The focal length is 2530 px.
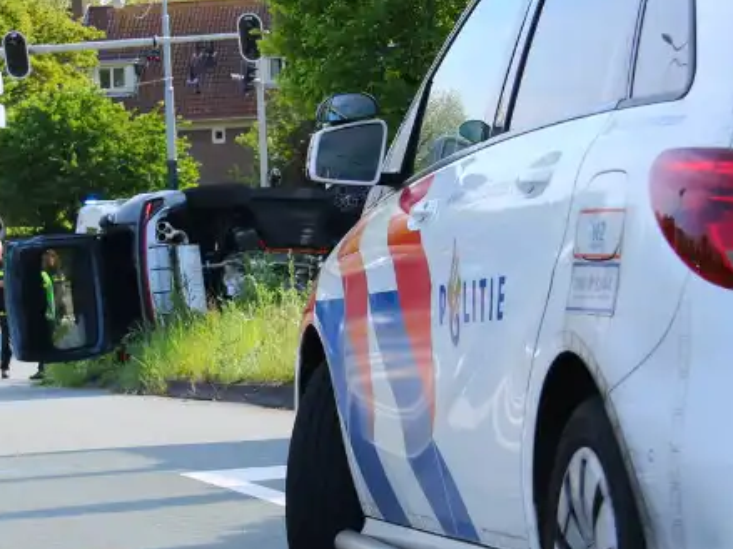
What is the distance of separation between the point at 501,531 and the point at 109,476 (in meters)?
7.41

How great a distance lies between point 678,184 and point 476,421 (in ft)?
4.33

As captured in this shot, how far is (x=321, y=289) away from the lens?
24.2 ft

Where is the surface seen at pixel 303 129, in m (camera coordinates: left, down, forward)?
(1.85, -4.22, 73.45)

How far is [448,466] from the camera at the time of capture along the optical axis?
5.98 m

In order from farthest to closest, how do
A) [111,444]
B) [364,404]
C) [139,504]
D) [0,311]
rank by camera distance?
1. [0,311]
2. [111,444]
3. [139,504]
4. [364,404]

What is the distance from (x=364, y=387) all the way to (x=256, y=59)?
38853 mm

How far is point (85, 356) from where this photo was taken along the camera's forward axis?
16.2m

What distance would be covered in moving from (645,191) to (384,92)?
44974mm

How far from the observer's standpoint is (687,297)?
4405 mm

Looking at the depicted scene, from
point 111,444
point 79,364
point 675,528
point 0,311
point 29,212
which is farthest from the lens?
point 29,212

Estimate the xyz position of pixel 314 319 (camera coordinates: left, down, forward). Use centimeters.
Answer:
(15, 13, 747)

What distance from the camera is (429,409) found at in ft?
20.1

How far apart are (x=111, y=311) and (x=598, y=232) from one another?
20.6 metres

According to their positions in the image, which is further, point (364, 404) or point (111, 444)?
point (111, 444)

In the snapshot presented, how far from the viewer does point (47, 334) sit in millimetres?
16887

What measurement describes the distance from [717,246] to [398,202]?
2.33 m

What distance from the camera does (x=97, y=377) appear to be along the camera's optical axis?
24651 millimetres

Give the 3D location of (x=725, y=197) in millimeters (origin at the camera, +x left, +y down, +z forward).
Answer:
(-618, -132, 4393)

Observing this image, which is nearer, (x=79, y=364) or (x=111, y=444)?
(x=111, y=444)

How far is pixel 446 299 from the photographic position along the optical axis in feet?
19.6

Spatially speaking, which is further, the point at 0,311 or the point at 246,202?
the point at 0,311

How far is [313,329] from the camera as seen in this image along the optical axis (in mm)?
7504
